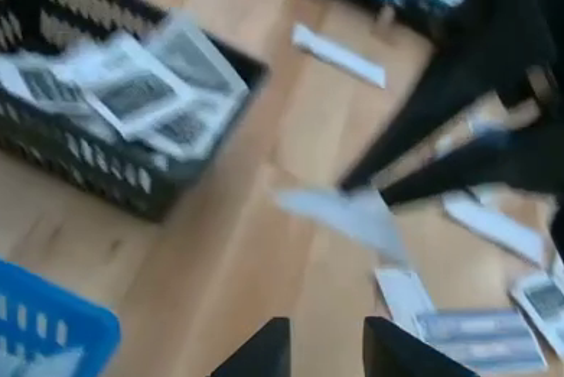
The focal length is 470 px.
Q1. Distance from the end of the fingers to the blue tray at (x=22, y=314), please.
A1. 109mm

